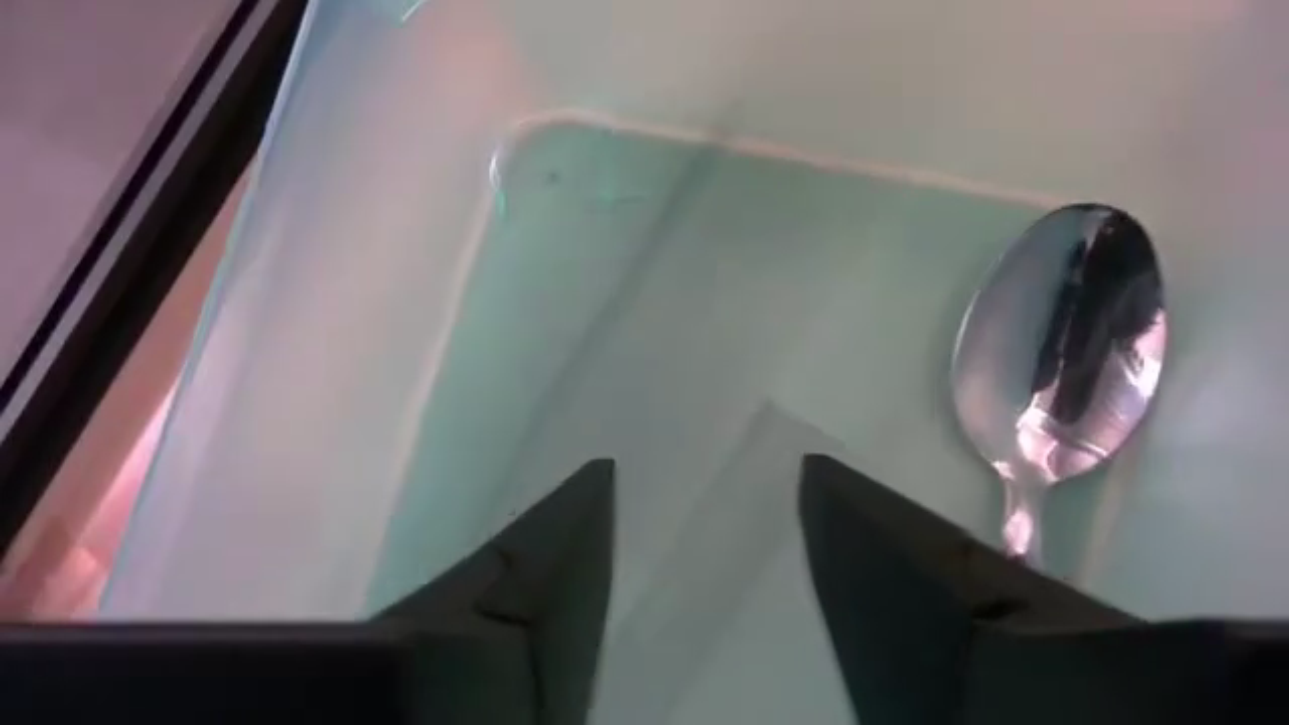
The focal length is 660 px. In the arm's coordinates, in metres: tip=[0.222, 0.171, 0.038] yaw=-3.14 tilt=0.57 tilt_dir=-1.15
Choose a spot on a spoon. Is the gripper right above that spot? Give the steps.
Spoon: at (1062, 367)
Spot straight below the gripper: (746, 481)
Offset right in the image: about 0.068 m
Offset up in the image: about 0.024 m
Image right, in the arm's axes = (cos(yaw), sin(yaw)) = (cos(-3.14), sin(-3.14)) = (-1.000, -0.002)
Image up, in the arm's axes = (-sin(yaw), cos(yaw)) = (0.002, -1.000)
Move = offset right * image right + offset up * image up = 0.068 * (-1.000, -0.002) + 0.024 * (0.002, -1.000) = (-0.068, -0.024) m
Goal = tip + move = (0.222, 0.171) + (-0.068, -0.024) = (0.154, 0.147) m
Length of the move = sqrt((-0.068)^2 + (-0.024)^2) = 0.072 m
Lined up (within 0.02 m)? 0.072 >= 0.02, so no
